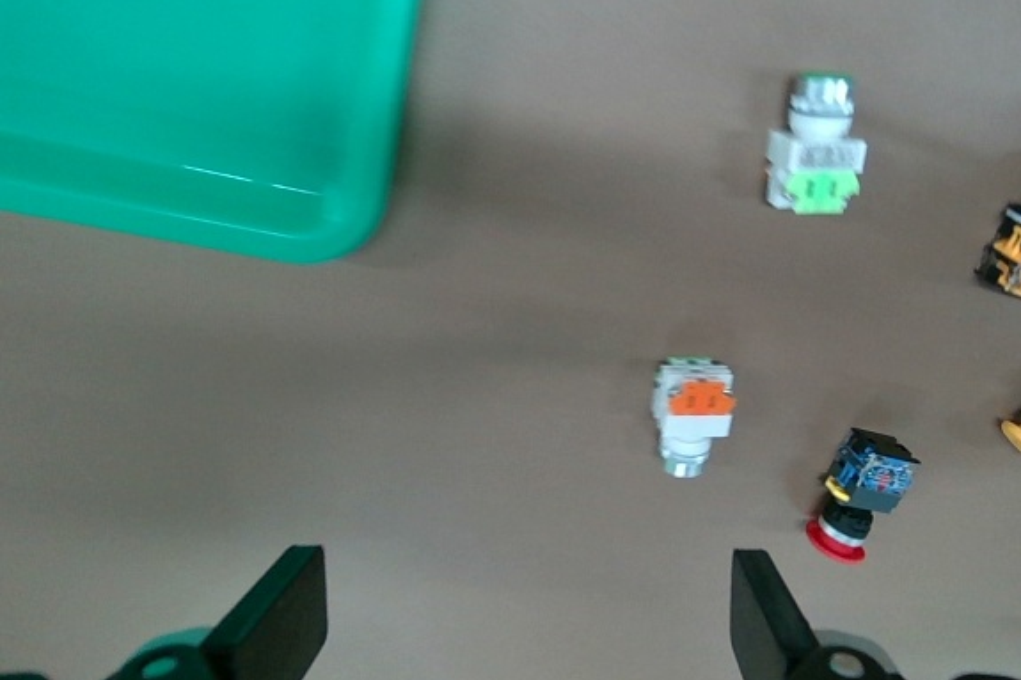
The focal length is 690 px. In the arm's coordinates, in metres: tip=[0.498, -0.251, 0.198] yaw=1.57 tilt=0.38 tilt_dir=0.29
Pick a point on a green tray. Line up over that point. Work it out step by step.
Green tray: pixel (206, 23)
Spot straight below the gripper: (504, 253)
Error right in the picture: about -0.116 m
Error up in the picture: about 0.111 m
Picture right, in the arm's axes = (cos(yaw), sin(yaw)) = (cos(1.57), sin(1.57)) = (0.001, 1.000)
Picture up, in the arm's axes = (-sin(yaw), cos(yaw)) = (-1.000, 0.001)
Move = error right * picture right + error up * picture up = -0.116 * (0.001, 1.000) + 0.111 * (-1.000, 0.001) = (-0.111, -0.116) m
New position = tip + move = (0.498, -0.251) + (-0.111, -0.116) = (0.387, -0.367) m
Length of the move = sqrt((-0.111)^2 + (-0.116)^2) = 0.161 m
Lined up before moving (within 0.02 m)? 0.161 >= 0.02, so no
